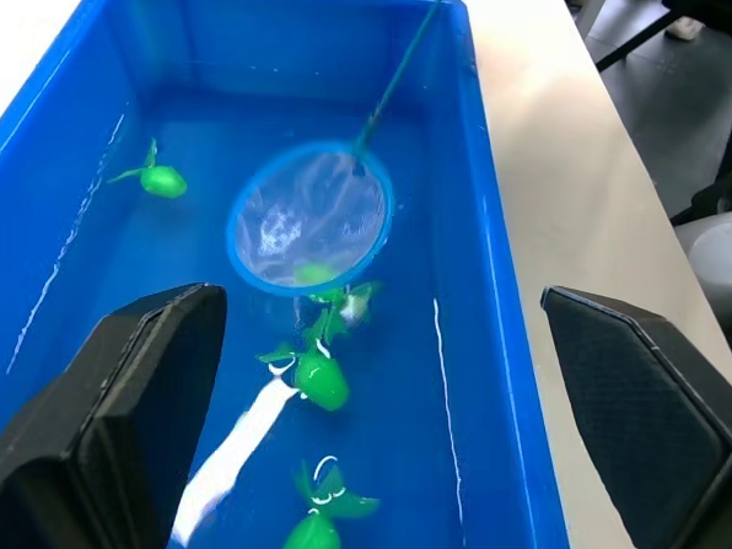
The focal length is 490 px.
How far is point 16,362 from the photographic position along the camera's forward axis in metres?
0.175

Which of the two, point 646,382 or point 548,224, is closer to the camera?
point 646,382

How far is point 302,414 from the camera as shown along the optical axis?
0.587 ft

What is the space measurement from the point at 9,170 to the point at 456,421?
0.181 meters

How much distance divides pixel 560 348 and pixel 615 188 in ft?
0.755

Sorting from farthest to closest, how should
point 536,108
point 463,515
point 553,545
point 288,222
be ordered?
point 536,108
point 288,222
point 463,515
point 553,545

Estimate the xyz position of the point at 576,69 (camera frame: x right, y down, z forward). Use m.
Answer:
(0.159, -0.155, 0.363)

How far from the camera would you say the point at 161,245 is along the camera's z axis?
217mm

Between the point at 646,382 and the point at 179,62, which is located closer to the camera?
the point at 646,382

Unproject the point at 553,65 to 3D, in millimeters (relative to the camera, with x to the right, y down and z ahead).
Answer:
(142, -158, 363)

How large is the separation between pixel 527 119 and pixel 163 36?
22.2 cm

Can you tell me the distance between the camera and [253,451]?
170 millimetres

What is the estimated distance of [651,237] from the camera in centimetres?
26.3

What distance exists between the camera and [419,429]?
0.590ft

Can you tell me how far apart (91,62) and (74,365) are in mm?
200

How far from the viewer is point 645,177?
0.295 metres

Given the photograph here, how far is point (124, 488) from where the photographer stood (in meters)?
0.061

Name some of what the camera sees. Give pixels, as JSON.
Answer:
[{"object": "net", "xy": [308, 221]}]
